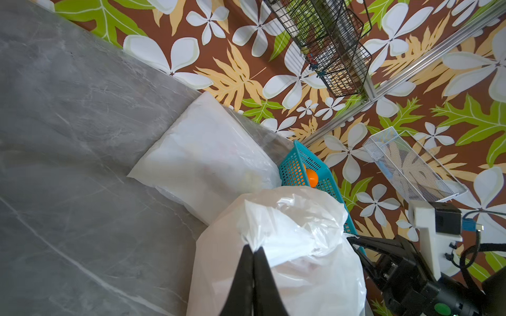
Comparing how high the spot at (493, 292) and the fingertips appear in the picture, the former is lower.
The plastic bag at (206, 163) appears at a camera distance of 39 cm.
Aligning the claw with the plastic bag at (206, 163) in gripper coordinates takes 10 cm left and 10 cm down.
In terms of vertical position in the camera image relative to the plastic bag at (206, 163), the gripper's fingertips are further down.
